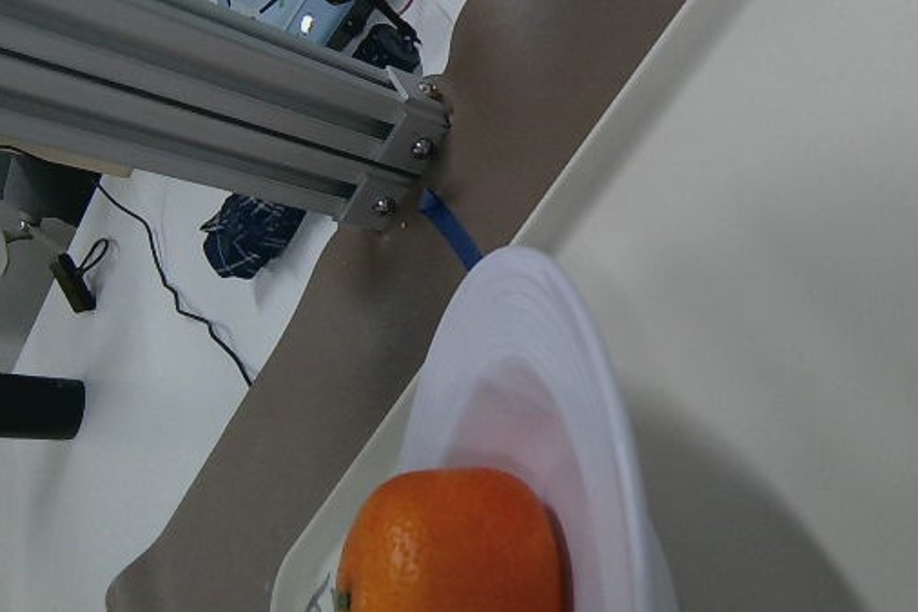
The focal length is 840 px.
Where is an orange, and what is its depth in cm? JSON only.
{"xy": [452, 563], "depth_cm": 18.0}
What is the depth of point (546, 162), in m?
0.32
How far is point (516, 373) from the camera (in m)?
0.21
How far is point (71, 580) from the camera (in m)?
0.91
